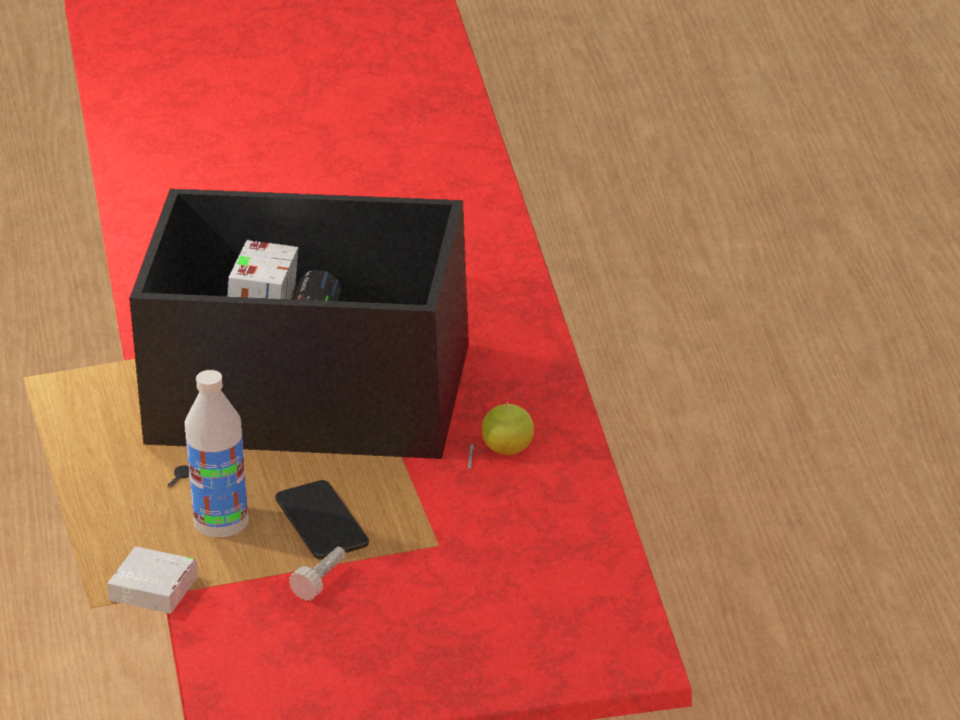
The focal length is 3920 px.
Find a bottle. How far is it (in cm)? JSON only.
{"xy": [216, 461], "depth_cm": 470.2}
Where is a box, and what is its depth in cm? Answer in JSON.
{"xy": [152, 580], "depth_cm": 465.2}
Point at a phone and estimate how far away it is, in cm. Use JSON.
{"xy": [321, 518], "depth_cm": 477.7}
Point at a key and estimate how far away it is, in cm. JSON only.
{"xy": [179, 474], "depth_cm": 487.1}
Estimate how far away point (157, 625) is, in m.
5.965
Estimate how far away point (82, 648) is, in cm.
592.4
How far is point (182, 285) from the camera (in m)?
5.071
